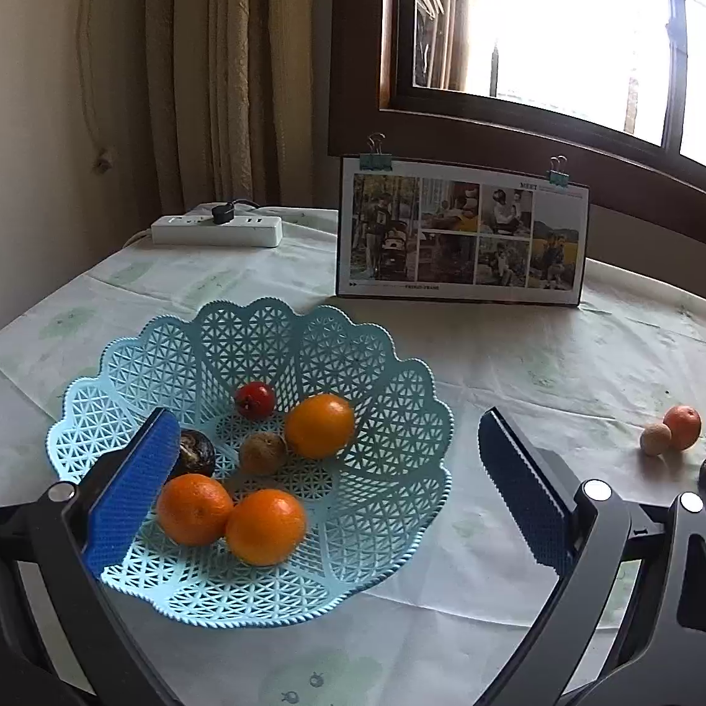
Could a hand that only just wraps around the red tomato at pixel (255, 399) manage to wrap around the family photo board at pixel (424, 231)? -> No.
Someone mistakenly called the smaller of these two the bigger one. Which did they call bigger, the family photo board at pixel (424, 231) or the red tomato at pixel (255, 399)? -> The red tomato.
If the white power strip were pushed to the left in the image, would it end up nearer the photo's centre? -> No.
